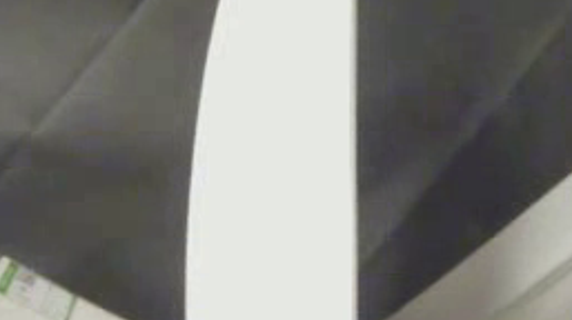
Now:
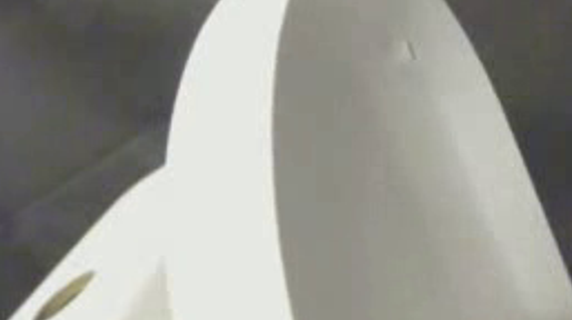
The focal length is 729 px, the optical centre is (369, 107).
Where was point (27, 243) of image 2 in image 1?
out of view
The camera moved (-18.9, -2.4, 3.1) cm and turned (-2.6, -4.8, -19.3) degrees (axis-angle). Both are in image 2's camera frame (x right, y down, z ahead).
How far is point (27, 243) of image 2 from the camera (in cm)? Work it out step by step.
In image 1: out of view, so can't triangulate
Depth by eye ≈ 62.3 cm
